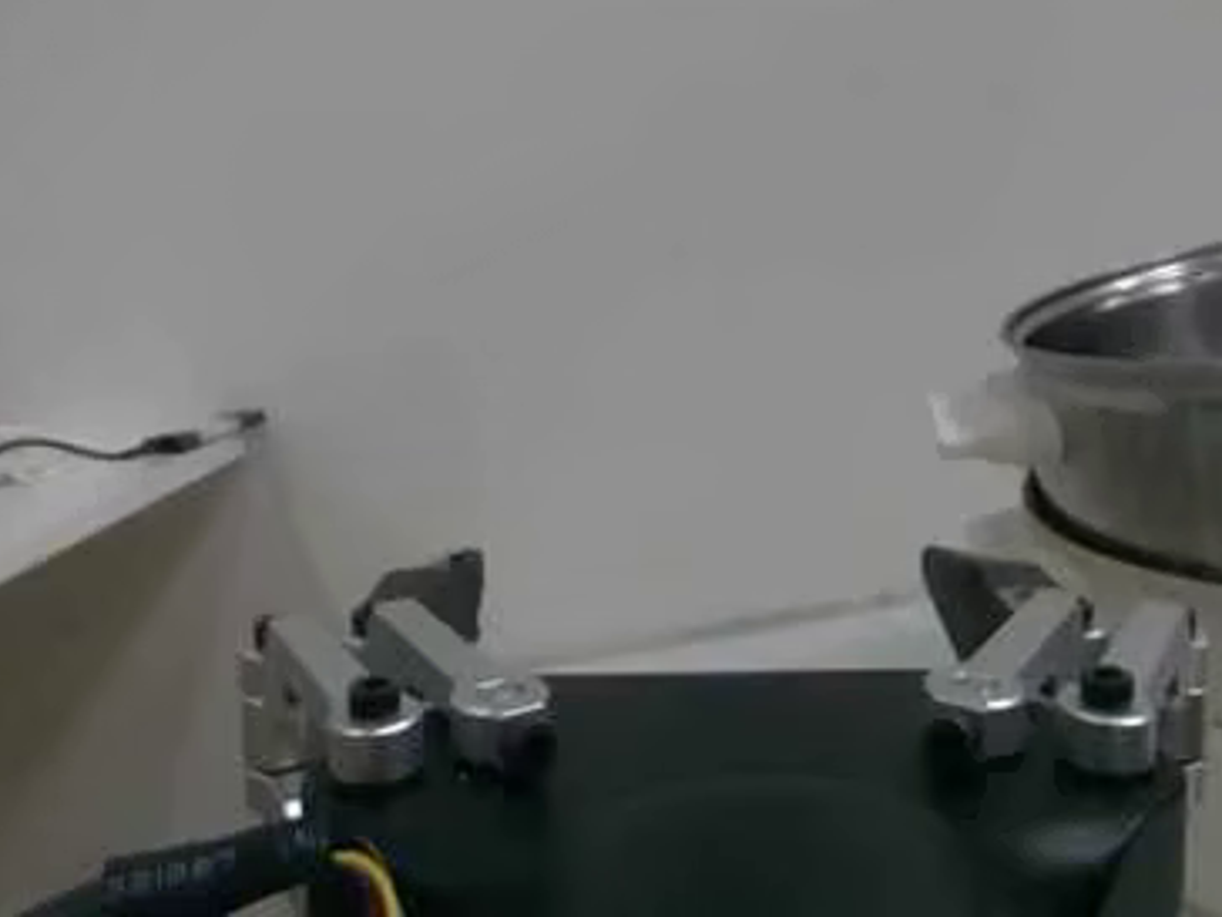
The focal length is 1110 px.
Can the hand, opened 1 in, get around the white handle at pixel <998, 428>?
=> No.
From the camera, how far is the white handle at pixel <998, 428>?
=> Its depth is about 425 mm.
